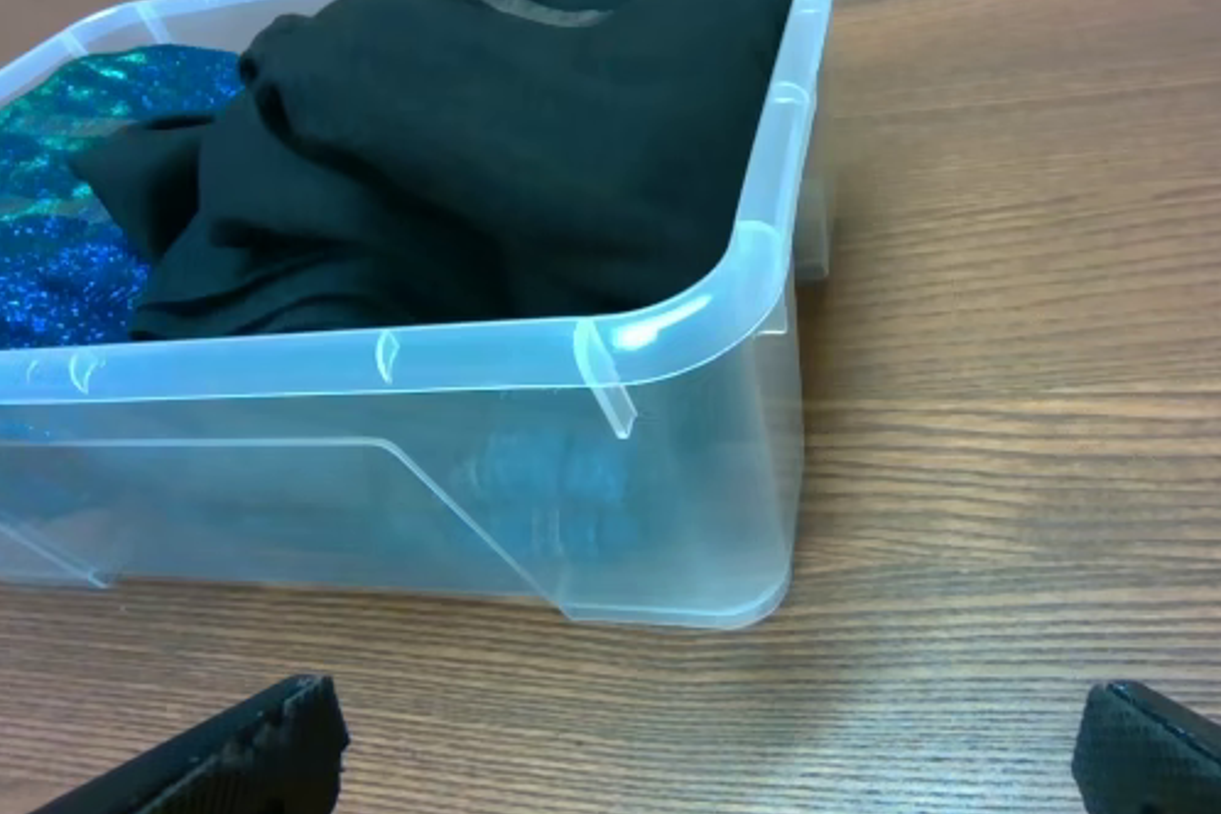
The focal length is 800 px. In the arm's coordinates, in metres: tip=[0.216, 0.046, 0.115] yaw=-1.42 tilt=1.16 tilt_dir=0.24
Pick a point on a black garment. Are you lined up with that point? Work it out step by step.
Black garment: pixel (474, 165)
Spot straight below the gripper: below the image
Offset right in the image: about -0.060 m
Offset up in the image: about 0.141 m
Image right, in the arm's axes = (cos(yaw), sin(yaw)) = (cos(-1.42), sin(-1.42)) = (0.150, -0.989)
Image up, in the arm's axes = (-sin(yaw), cos(yaw)) = (0.989, 0.150)
Move = offset right * image right + offset up * image up = -0.060 * (0.150, -0.989) + 0.141 * (0.989, 0.150) = (0.130, 0.080) m
Target = tip + move = (0.216, 0.046) + (0.130, 0.080) = (0.346, 0.126) m
Length of the move = sqrt(0.130^2 + 0.080^2) = 0.153 m
Lined up (within 0.02 m)? 0.153 >= 0.02, so no
